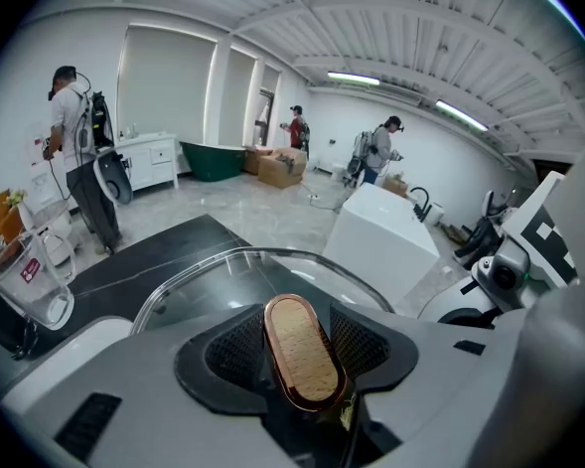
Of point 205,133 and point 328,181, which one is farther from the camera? point 328,181
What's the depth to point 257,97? Somewhere near 8.5 ft.
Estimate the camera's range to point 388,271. Estimated at 3.2 ft.
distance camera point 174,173 It's roughly 5.8 ft from the lens.
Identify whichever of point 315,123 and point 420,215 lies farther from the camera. That's point 315,123.
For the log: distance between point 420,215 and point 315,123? Best guess: 14.2 ft.
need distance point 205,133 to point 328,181 About 10.0 ft.
